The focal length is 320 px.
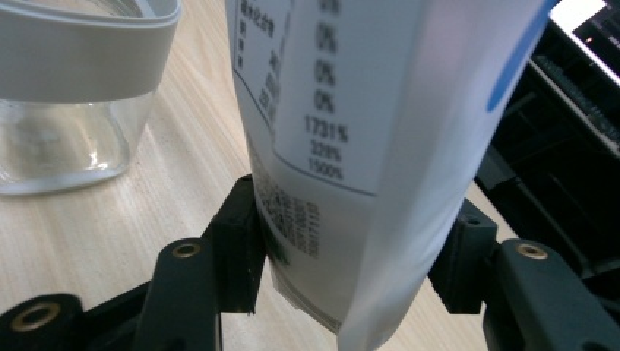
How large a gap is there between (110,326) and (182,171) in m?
0.151

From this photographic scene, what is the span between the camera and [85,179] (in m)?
0.164

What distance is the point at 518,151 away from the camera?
147.0cm

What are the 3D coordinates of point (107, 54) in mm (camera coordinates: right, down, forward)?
(-67, -40, 105)

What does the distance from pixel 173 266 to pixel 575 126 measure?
1567 millimetres

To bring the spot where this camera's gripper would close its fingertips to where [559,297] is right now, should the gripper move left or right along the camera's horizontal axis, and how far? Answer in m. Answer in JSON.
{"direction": "right", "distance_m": 0.035}

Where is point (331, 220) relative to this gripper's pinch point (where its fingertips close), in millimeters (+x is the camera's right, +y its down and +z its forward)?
(-5, 1, -55)

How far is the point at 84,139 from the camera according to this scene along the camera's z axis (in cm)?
17.4

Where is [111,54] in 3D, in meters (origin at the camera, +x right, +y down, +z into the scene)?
(-0.066, -0.040, 0.106)

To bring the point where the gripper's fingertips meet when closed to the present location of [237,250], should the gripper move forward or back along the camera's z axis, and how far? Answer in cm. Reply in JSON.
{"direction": "back", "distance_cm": 3.9}

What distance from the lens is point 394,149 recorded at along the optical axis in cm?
4.5

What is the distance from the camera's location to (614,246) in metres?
1.192

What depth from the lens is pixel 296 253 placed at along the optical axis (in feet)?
0.228

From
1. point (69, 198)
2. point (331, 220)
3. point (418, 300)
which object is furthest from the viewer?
point (418, 300)

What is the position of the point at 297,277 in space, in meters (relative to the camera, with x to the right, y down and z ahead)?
(-0.003, 0.024, 0.075)

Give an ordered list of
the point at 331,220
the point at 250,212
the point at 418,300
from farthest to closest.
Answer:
the point at 418,300
the point at 250,212
the point at 331,220

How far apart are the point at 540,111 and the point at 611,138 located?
0.273 m

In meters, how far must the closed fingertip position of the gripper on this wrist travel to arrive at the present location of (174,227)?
0.112

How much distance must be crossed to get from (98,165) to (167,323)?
15.7 cm

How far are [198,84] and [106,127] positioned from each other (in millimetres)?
92

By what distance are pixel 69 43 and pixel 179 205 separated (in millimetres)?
111

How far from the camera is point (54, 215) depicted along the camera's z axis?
15.1 cm

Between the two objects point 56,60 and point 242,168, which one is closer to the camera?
point 56,60

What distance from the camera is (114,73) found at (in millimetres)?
113

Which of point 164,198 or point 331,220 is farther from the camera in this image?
point 164,198

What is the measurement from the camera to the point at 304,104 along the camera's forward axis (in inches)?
1.83
